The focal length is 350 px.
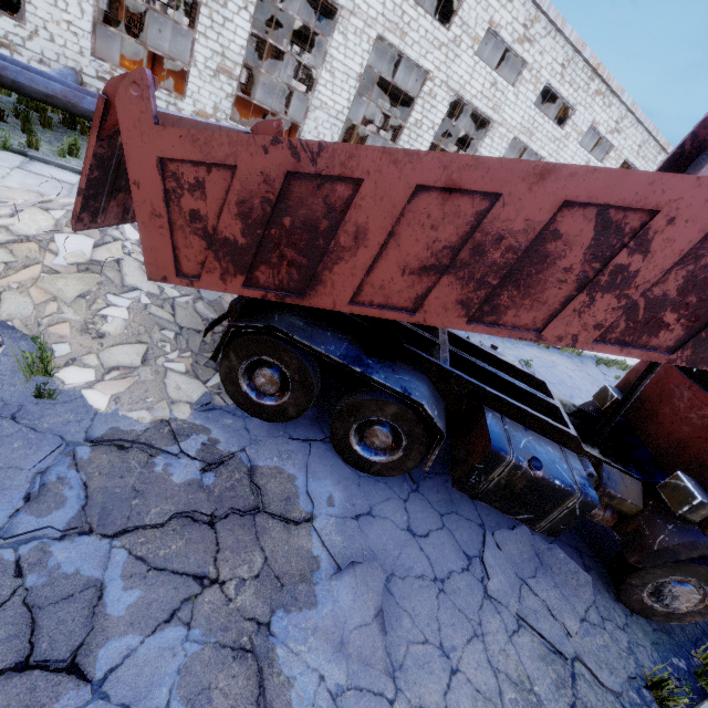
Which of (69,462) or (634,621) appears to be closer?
(69,462)

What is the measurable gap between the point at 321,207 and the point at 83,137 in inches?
470

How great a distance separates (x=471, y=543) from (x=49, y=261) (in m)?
6.49

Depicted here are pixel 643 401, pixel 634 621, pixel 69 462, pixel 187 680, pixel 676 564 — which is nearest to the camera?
pixel 187 680

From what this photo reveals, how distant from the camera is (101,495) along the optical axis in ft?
10.6

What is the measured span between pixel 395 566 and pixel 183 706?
2.22 meters

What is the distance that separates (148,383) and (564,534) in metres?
6.51

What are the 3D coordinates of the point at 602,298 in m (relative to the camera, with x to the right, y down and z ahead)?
(2.12, -0.48, 3.03)

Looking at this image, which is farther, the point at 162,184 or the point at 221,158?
the point at 162,184

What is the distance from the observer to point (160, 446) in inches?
148

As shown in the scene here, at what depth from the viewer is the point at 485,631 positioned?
3.79 meters

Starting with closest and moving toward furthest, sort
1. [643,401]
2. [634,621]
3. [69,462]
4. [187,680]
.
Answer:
[187,680] < [69,462] < [634,621] < [643,401]

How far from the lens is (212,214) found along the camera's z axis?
11.2 ft

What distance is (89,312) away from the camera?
14.5 feet

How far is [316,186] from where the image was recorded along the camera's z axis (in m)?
3.12

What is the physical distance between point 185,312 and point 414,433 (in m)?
3.82

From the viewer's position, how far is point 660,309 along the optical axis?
3002 millimetres

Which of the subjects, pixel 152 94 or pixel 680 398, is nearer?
pixel 152 94

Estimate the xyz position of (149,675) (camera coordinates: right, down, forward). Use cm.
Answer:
(-143, 225, 248)

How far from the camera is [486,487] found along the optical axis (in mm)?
4098

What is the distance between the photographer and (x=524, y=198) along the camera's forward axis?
2818mm

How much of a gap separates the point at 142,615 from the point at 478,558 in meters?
3.74

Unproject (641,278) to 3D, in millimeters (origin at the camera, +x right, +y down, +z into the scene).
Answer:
(2352, -621, 2900)
